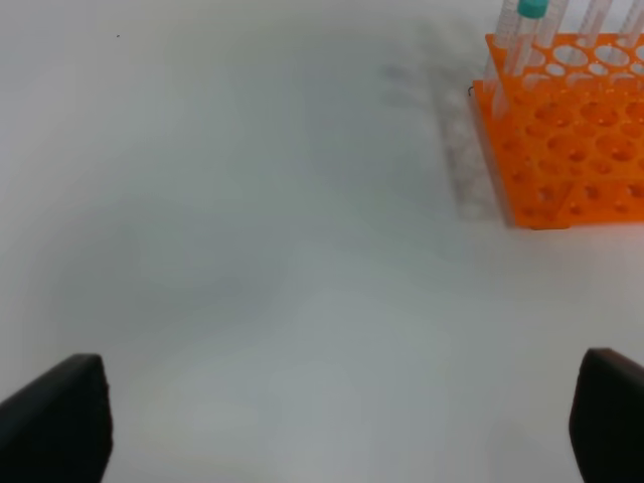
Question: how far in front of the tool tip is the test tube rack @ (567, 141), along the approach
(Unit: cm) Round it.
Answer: 31 centimeters

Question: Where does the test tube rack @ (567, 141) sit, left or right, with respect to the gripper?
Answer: Right

